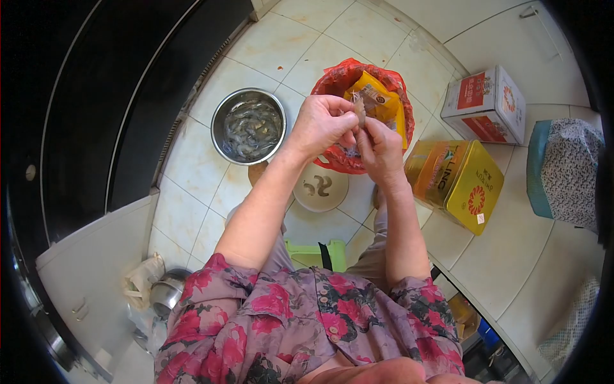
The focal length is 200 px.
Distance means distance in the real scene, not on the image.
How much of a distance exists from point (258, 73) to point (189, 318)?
81.2 centimetres

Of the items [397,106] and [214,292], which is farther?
[397,106]

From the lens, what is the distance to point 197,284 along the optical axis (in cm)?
21.1

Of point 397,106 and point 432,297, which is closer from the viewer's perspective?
point 432,297

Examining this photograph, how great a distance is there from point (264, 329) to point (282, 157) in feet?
0.743

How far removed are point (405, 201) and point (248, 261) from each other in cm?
26.2

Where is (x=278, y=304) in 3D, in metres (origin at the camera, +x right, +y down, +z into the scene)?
(-0.043, 0.142, 0.238)

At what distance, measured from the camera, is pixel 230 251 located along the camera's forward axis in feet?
0.890

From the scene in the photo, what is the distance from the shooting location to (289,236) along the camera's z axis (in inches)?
32.78

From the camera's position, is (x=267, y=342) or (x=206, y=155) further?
(x=206, y=155)

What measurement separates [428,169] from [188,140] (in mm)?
954

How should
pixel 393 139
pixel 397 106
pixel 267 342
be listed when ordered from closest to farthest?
pixel 267 342, pixel 393 139, pixel 397 106

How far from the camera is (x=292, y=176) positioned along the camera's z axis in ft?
0.866

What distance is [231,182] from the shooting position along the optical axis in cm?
76.6

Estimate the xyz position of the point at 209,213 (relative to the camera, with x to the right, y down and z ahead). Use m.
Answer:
(-0.447, 0.060, 0.800)

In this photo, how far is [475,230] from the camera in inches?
18.61

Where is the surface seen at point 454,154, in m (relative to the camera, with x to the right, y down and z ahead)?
(0.442, -0.139, 0.471)

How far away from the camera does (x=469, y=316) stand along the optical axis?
803 mm

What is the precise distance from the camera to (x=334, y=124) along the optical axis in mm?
235

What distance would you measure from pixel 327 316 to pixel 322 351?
0.062 meters

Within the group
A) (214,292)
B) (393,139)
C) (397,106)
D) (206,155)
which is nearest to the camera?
(214,292)

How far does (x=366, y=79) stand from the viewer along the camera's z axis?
15.82 inches

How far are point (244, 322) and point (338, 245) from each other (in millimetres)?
648
